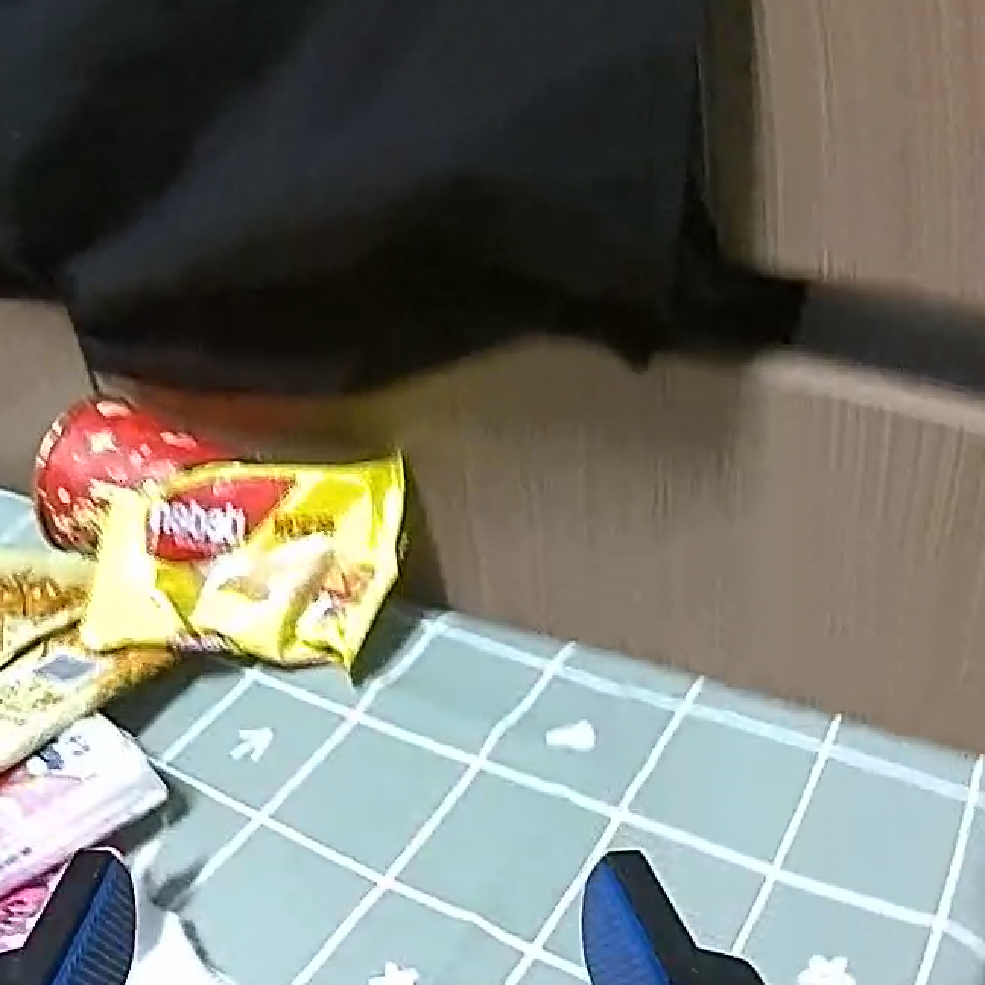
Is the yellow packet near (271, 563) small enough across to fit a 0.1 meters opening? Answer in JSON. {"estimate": true}
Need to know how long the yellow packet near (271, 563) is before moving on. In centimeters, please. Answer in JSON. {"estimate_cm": 10.8}
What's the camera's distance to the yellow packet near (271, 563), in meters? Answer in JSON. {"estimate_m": 0.328}
